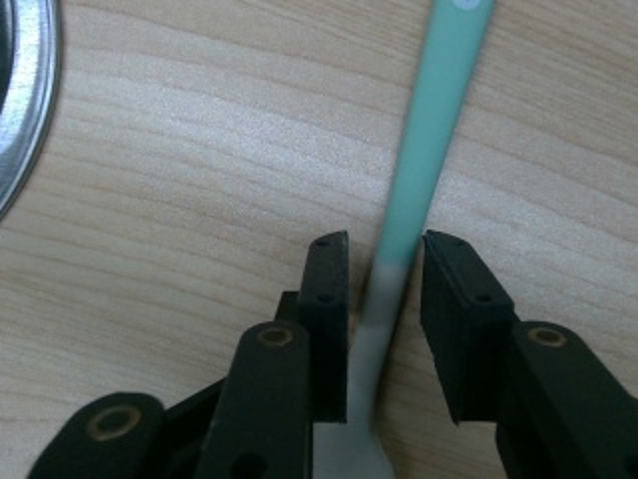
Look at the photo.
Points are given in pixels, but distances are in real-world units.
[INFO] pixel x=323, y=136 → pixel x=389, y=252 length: 0.03 meters
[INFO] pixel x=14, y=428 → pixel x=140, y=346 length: 0.04 meters
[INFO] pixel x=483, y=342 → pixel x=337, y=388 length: 0.03 meters
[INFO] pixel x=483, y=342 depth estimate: 0.07 meters
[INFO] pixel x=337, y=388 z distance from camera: 0.08 meters
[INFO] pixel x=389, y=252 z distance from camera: 0.11 meters
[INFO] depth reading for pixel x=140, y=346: 0.12 meters
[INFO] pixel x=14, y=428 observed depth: 0.12 meters
